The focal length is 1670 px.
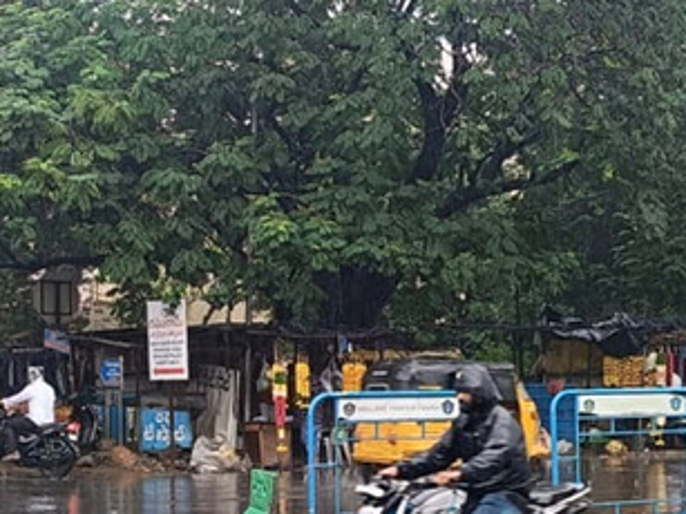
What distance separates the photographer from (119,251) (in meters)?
24.7

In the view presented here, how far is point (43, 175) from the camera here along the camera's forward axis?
23894 millimetres

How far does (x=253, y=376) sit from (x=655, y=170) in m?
7.17

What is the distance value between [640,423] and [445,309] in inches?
220

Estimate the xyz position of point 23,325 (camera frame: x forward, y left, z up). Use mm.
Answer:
(36543, 7057, -1508)

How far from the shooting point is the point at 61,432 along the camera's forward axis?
78.0ft

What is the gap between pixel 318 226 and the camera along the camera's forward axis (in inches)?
940

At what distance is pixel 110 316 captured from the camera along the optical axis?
3429 centimetres

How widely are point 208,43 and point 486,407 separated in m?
16.1

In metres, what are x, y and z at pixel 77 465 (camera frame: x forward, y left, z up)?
(24.95, 4.03, -3.16)

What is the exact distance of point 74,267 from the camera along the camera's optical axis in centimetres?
3052

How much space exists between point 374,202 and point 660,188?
4470 mm

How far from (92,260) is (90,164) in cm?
391

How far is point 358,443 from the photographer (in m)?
19.2

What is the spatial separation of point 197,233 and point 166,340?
171cm

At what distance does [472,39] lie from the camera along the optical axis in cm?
2423

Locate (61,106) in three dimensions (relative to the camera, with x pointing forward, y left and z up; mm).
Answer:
(24881, 4197, 2231)

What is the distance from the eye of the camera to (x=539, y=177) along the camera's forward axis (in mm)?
26552
